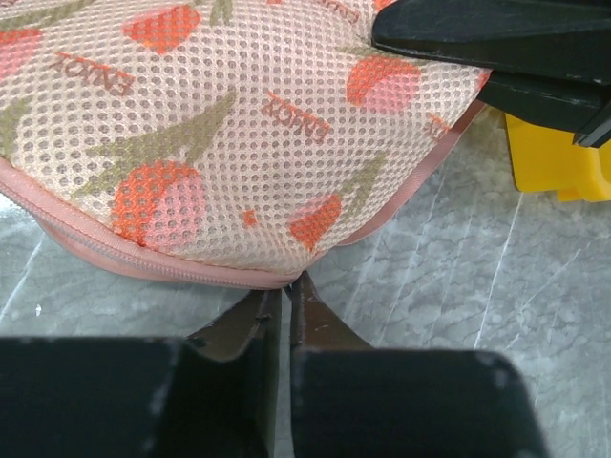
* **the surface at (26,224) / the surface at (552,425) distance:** 36.7 cm
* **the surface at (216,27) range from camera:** 10.1 cm
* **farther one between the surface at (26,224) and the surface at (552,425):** The surface at (552,425)
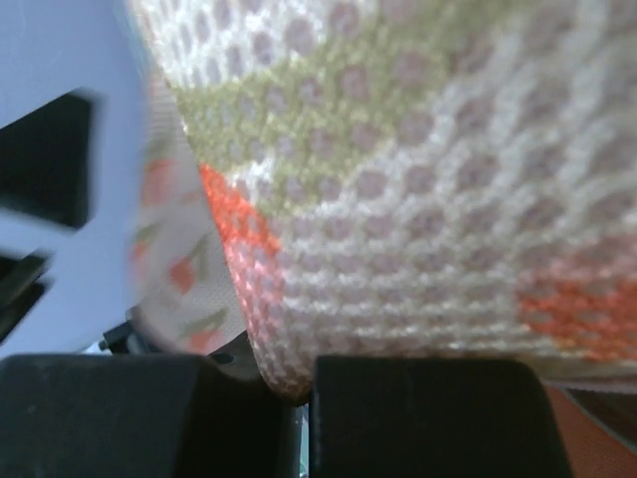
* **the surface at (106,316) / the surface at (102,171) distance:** 28.9 cm
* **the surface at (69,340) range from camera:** 70.1 cm
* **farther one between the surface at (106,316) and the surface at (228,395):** The surface at (106,316)
